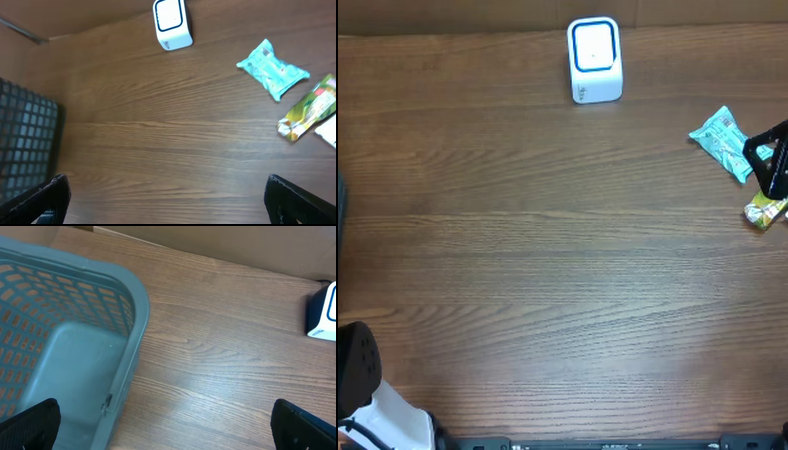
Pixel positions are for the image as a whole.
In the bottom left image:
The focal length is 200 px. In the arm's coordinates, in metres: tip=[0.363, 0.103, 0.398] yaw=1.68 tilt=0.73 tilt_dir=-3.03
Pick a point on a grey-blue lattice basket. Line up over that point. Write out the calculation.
Grey-blue lattice basket: at (139, 300)
Spot straight below the gripper: (161, 398)
Error right in the picture ~ -0.027 m
Error up in the picture ~ 0.118 m
Picture right, in the arm's axes = (cos(yaw), sin(yaw)) = (cos(1.68), sin(1.68)) = (-0.109, 0.994)
Picture up, in the arm's axes = (-sin(yaw), cos(yaw)) = (-0.994, -0.109)
Move = error right * picture right + error up * picture up = -0.027 * (-0.109, 0.994) + 0.118 * (-0.994, -0.109) = (-0.114, -0.040) m
Goal = tip + move = (0.363, 0.103) + (-0.114, -0.040) = (0.249, 0.063) m
Distance to move = sqrt((-0.114)**2 + (-0.040)**2) = 0.121 m
Lined up already (within 0.02 m)? 0.121 >= 0.02, so no
